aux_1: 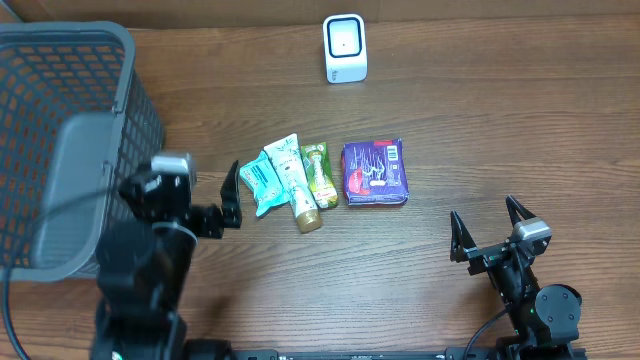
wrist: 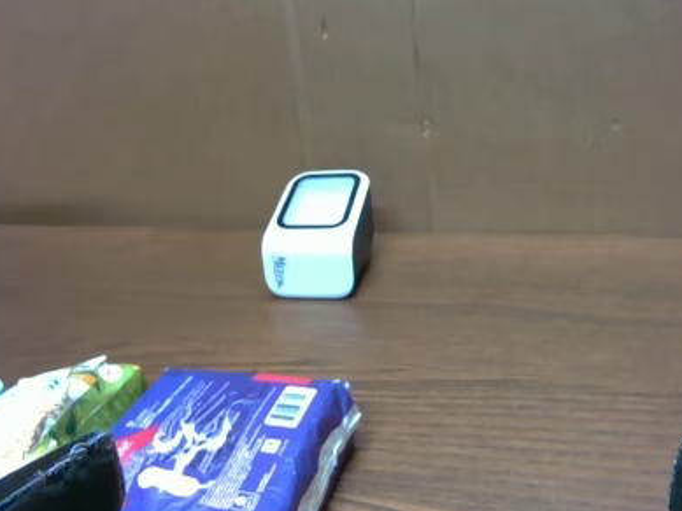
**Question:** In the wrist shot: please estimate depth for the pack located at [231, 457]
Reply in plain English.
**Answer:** The distance from the camera to the pack located at [231, 457] is 29.1 cm.

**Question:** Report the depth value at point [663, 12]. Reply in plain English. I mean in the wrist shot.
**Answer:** From where the picture was taken, point [663, 12] is about 47.7 cm away.

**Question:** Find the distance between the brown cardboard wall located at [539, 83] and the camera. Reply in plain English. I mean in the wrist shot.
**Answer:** The photo places the brown cardboard wall located at [539, 83] at a depth of 54.3 cm.

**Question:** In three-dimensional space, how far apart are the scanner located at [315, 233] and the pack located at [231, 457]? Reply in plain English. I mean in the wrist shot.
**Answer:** Going straight from the scanner located at [315, 233] to the pack located at [231, 457] covers 27.1 cm.

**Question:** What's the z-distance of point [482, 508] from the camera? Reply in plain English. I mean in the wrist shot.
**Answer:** The photo places point [482, 508] at a depth of 30.2 cm.

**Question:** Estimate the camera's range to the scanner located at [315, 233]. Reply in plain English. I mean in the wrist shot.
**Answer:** From where the picture was taken, the scanner located at [315, 233] is about 53.1 cm away.

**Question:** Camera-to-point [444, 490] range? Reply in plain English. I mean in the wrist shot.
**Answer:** The depth of point [444, 490] is 31.7 cm.

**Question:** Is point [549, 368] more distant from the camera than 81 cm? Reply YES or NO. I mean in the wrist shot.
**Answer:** NO

